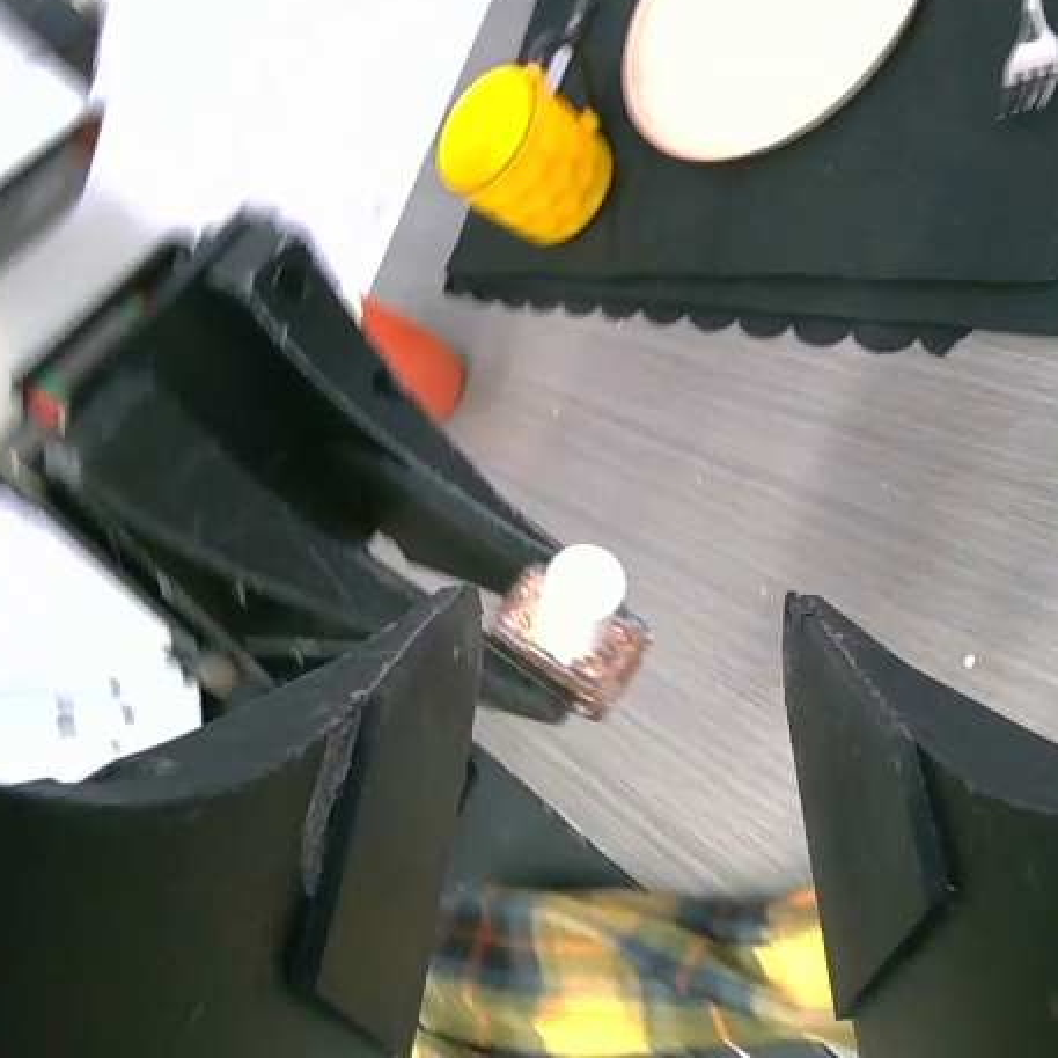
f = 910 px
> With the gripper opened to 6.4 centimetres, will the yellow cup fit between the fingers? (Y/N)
N
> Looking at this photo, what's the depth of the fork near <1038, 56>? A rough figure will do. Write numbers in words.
forty-four centimetres
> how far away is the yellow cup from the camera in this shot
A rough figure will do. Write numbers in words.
fifty-five centimetres
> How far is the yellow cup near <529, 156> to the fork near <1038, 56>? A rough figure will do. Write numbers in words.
twenty-nine centimetres
